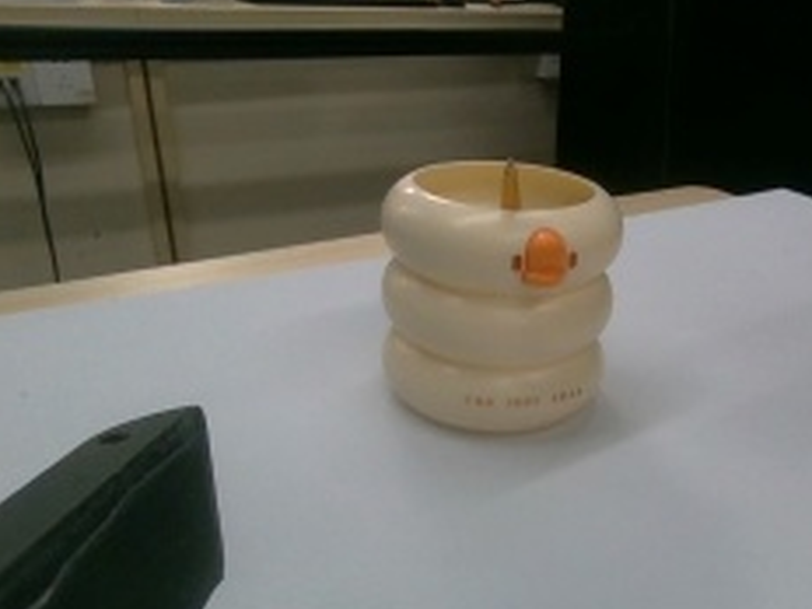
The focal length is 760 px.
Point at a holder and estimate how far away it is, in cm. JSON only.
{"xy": [502, 295], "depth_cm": 29.7}
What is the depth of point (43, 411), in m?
0.325
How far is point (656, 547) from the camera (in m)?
0.275
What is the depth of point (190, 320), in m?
0.412
